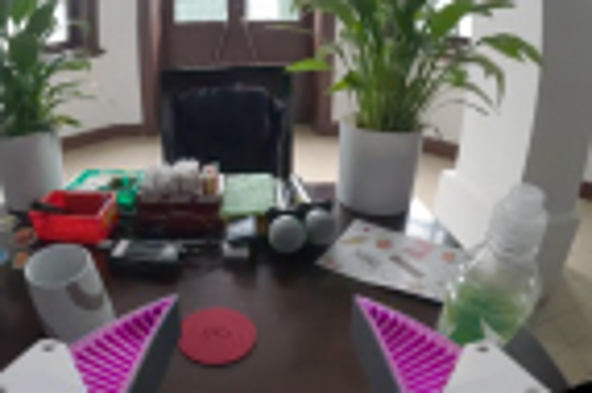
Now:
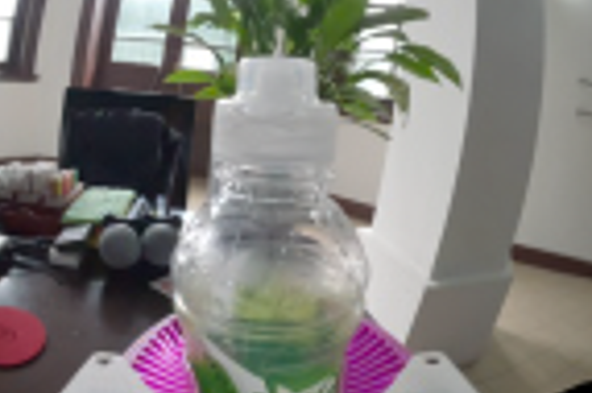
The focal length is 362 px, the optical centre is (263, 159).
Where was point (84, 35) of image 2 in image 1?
[145, 3]
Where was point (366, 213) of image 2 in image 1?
[449, 152]
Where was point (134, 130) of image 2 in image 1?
[242, 106]
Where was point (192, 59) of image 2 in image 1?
[258, 11]
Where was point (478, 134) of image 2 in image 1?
[549, 87]
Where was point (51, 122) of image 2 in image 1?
[125, 90]
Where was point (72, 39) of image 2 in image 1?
[133, 9]
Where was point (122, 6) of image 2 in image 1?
out of view
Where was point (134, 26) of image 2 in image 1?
out of view
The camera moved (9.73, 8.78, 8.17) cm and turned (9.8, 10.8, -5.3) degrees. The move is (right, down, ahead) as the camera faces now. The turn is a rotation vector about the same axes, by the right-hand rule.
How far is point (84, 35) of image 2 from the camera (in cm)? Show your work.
In image 1: (145, 3)
Lens distortion: too large to triangulate
Depth by eye ~ 293.4 cm
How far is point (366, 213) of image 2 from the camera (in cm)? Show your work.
In image 1: (449, 152)
Lens distortion: too large to triangulate
Depth by eye ~ 315.9 cm
